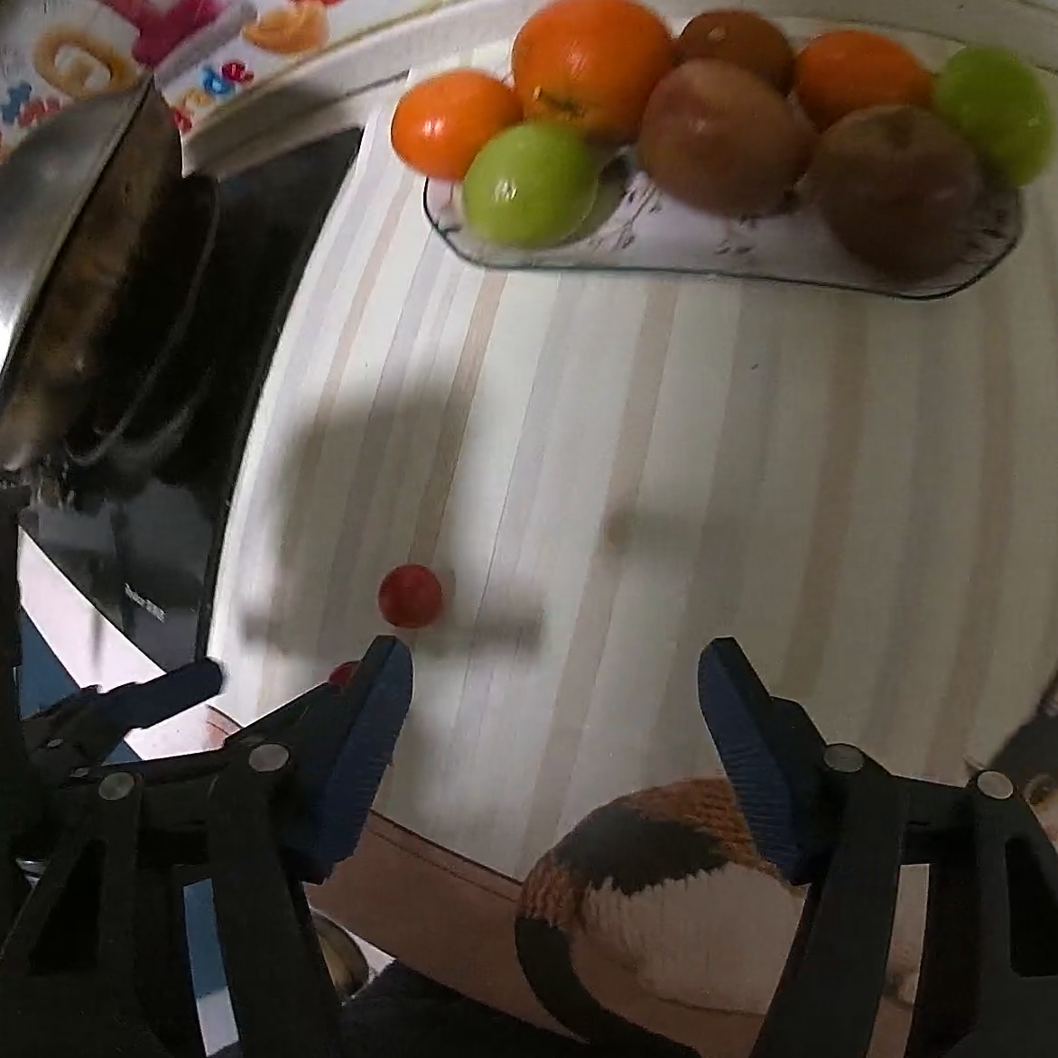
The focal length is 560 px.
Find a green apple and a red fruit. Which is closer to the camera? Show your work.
Green apple: pixel (529, 189), depth ≈ 19.3 cm
Red fruit: pixel (409, 597), depth ≈ 21.7 cm
Depths: 19.3 < 21.7
Closer: green apple
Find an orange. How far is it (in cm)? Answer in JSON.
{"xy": [449, 116], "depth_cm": 20.3}
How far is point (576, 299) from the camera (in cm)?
23.3
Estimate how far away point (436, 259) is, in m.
0.27
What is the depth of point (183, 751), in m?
0.29
